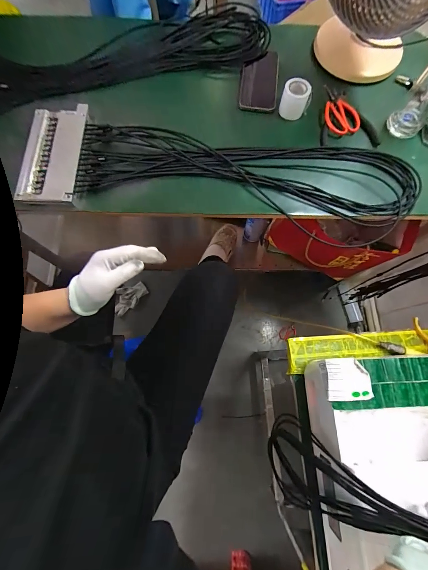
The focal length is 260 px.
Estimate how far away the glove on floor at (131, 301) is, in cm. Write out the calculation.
Opposite edges: (114, 312), (148, 289)
Real size ≈ 19.1 cm
Apparent size = √((148 − 114)² + (312 − 289)²) = 41 px
Depth = focal length × real size ÷ apparent size = 260 × 19.1 ÷ 41 = 121.1 cm
